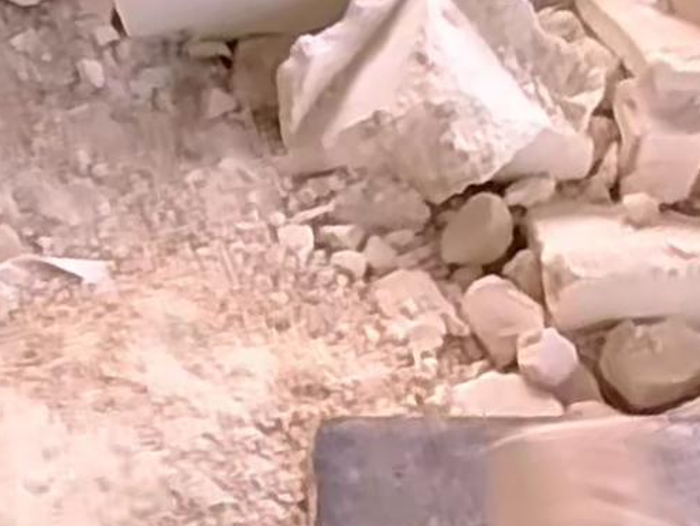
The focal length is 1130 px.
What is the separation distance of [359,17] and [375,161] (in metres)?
0.10

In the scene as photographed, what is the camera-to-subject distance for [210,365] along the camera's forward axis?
0.65 meters

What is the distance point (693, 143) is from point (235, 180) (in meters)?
0.30

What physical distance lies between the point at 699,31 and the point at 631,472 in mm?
418

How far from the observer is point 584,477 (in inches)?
17.46

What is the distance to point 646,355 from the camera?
0.69 metres

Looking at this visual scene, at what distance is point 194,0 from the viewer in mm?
791

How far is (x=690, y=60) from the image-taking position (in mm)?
748

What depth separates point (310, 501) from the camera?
0.61 m

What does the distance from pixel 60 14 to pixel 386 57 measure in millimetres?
258

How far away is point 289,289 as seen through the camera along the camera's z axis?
721 mm

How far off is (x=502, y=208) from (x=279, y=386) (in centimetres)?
20.2

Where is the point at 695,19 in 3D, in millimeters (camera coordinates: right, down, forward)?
(228, -162, 788)

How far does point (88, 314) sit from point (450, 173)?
246mm

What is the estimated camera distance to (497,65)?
75.4 centimetres

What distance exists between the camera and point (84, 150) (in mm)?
787

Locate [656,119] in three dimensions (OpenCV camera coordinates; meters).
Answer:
(0.195, -0.091, 0.753)

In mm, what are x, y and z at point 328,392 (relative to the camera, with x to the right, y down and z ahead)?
(-13, 76, 660)
